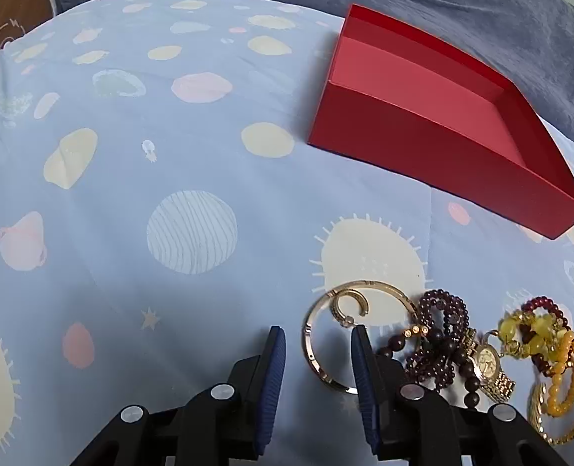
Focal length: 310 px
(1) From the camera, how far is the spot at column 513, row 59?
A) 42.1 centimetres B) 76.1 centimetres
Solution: B
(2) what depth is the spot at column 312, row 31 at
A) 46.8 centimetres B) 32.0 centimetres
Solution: B
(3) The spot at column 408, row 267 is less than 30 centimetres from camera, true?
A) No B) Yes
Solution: B
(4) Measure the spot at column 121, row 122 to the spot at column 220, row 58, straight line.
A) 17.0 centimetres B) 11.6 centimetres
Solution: B
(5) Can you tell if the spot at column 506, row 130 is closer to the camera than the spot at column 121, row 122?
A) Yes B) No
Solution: B
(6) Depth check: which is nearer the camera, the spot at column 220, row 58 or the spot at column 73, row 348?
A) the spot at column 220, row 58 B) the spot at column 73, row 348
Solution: B
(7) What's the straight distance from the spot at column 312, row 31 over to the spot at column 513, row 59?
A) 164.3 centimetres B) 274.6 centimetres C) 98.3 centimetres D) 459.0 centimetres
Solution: C
